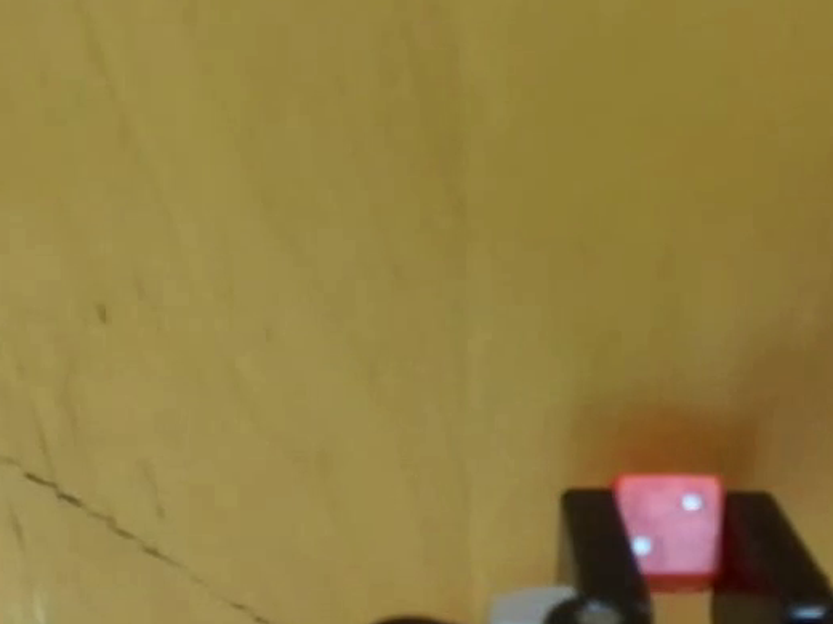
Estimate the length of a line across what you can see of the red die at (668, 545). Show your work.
True size ≈ 1.7 cm
Edge pixels: (668, 474), (668, 592)
Size in the image = 592 - 474 = 118 px
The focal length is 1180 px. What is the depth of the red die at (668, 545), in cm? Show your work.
Depth = focal length × true size / size in the image = 1180 × 1.7 / 118 = 17.0 cm
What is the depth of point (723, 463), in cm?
17.7
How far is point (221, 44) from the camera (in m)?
0.149
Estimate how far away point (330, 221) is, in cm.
16.2
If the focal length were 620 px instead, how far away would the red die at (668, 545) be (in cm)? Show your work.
Depth = focal length × true size / size in the image = 620 × 1.7 / 118 = 8.9 cm
